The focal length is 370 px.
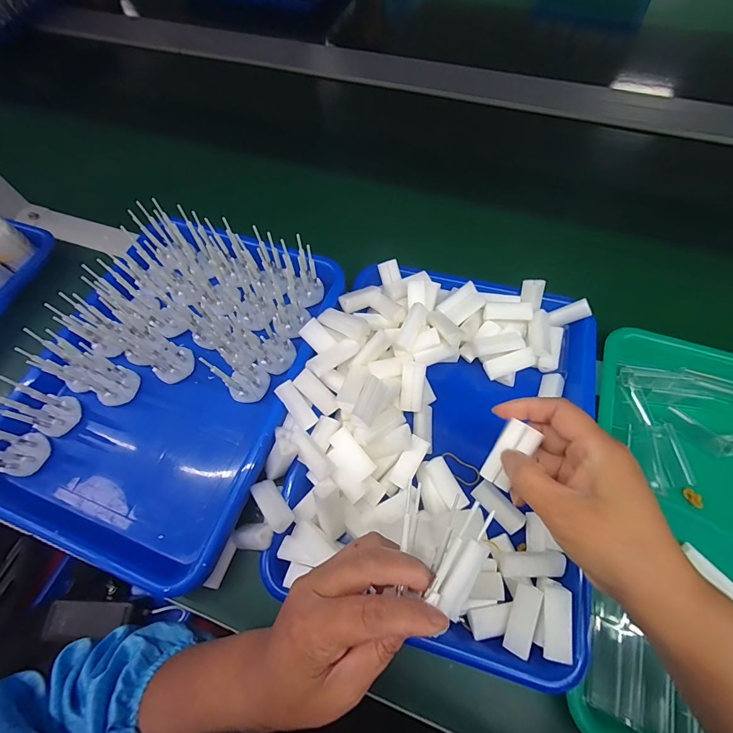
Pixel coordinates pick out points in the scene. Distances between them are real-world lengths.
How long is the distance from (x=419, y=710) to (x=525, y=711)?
0.259 feet

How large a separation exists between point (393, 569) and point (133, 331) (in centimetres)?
33.9

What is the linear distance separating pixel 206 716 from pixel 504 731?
21.3cm

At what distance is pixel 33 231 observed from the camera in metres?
0.45

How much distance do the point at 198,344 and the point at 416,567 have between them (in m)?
0.30

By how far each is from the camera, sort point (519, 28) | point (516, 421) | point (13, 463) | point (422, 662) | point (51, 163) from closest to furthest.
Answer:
point (516, 421)
point (422, 662)
point (13, 463)
point (51, 163)
point (519, 28)

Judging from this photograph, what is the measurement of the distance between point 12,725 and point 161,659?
79 millimetres

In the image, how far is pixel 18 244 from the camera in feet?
1.43

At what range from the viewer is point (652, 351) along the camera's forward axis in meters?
0.36

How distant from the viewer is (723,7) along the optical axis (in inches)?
50.00

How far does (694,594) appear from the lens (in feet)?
0.58

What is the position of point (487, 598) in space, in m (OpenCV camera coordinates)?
(0.092, 0.177, 0.282)

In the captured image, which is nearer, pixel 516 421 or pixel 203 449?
pixel 516 421

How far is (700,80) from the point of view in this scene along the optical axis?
1448mm

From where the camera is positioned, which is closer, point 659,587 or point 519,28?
point 659,587

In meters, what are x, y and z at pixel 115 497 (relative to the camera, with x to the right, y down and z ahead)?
(-0.224, 0.117, 0.330)

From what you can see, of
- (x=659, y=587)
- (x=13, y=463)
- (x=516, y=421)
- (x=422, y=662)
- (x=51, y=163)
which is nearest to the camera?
(x=659, y=587)

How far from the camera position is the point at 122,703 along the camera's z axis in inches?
9.58

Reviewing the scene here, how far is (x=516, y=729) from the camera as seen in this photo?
27.3cm

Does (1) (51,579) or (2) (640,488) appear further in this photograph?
(1) (51,579)

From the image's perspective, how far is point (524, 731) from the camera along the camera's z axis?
27.2 centimetres

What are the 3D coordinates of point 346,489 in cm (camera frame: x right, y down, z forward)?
(-1.7, 10.1, 30.4)

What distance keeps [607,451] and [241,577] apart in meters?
0.30
